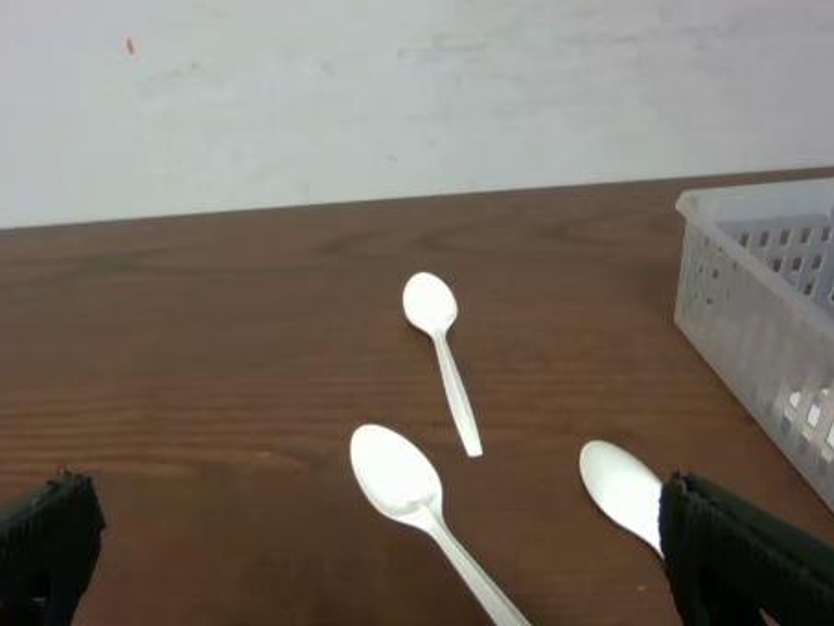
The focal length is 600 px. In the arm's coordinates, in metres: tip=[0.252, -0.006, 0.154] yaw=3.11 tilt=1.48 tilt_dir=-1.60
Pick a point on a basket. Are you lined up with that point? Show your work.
Basket: pixel (783, 334)
Spot straight below the gripper: below the picture
Error right in the picture ≈ 0.195 m
Error up in the picture ≈ 0.172 m
Picture right, in the arm's axes = (cos(yaw), sin(yaw)) = (cos(3.11), sin(3.11)) = (-1.000, 0.032)
Picture up, in the arm's axes = (-sin(yaw), cos(yaw)) = (-0.032, -1.000)
Move = error right · picture right + error up · picture up = 0.195 · (-1.000, 0.032) + 0.172 · (-0.032, -1.000) = (-0.201, -0.166) m
Goal = tip + move = (0.252, -0.006) + (-0.201, -0.166) = (0.051, -0.172) m
Length of the move = √((-0.201)² + (-0.166)²) = 0.261 m
Lined up (within 0.02 m)? 0.261 ≥ 0.02, so no
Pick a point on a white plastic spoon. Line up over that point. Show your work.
White plastic spoon: pixel (623, 486)
Spot straight below the gripper: below the picture
Error right in the picture ≈ 0.114 m
Error up in the picture ≈ 0.135 m
Picture right, in the arm's axes = (cos(yaw), sin(yaw)) = (cos(3.11), sin(3.11)) = (-1.000, 0.032)
Picture up, in the arm's axes = (-sin(yaw), cos(yaw)) = (-0.032, -1.000)
Move = error right · picture right + error up · picture up = 0.114 · (-1.000, 0.032) + 0.135 · (-0.032, -1.000) = (-0.118, -0.131) m
Goal = tip + move = (0.252, -0.006) + (-0.118, -0.131) = (0.134, -0.137) m
Length of the move = √((-0.118)² + (-0.131)²) = 0.176 m
Lined up already (within 0.02 m)? 0.176 ≥ 0.02, so no
